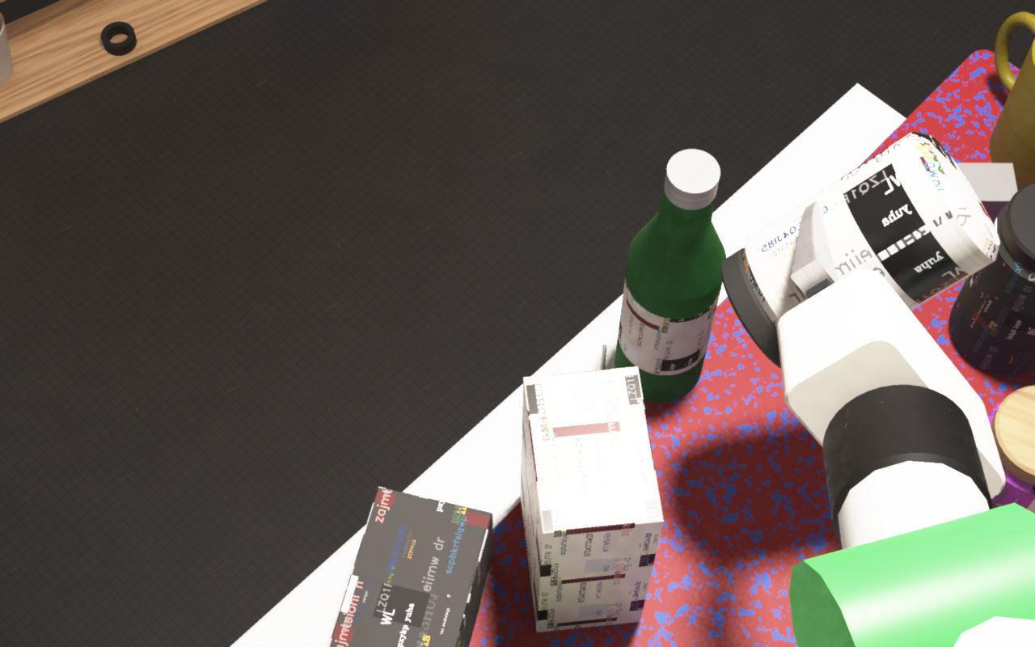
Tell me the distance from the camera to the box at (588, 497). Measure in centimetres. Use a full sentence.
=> The box at (588, 497) appears at a camera distance of 87.5 cm.
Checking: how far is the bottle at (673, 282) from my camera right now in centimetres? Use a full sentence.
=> Relative to the camera, the bottle at (673, 282) sits at a depth of 96.2 cm.
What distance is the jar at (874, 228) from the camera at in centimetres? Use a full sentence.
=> The jar at (874, 228) lies at roughly 83.3 cm from the camera.
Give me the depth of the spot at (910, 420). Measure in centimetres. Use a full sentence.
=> Looking through the camera, the spot at (910, 420) is about 69.0 cm away.
